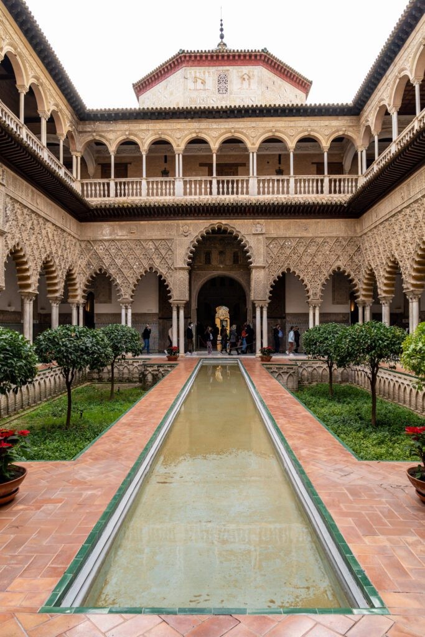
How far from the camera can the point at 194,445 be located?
5.30m

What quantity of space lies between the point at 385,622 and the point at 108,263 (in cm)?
1471

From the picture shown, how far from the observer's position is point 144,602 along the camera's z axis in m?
2.36

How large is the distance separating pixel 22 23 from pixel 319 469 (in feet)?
38.8

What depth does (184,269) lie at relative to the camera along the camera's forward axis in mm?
15406

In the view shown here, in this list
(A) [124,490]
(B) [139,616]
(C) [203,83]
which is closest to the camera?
(B) [139,616]

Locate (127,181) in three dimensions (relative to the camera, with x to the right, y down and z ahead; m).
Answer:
(-3.20, -5.15, 15.87)

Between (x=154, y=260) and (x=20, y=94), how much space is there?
6521 millimetres

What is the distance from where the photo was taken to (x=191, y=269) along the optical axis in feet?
59.3

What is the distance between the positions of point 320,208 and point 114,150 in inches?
303

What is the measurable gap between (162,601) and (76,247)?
1427 cm

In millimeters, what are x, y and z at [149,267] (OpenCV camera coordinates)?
(-2330, -1885, 15523)

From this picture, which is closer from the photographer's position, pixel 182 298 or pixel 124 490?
pixel 124 490

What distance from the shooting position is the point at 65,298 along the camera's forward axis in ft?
58.6

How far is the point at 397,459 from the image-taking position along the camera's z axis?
215 inches

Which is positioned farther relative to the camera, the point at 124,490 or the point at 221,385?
the point at 221,385

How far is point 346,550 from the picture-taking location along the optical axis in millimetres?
2635

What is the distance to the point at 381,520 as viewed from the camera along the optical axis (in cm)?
304

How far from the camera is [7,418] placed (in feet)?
25.5

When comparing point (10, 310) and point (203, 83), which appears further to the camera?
point (203, 83)

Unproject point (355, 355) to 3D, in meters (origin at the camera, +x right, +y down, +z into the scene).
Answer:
(2.41, 0.62, 7.12)

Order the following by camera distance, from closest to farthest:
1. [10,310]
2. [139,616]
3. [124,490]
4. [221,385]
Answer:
1. [139,616]
2. [124,490]
3. [221,385]
4. [10,310]

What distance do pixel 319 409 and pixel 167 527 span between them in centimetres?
623
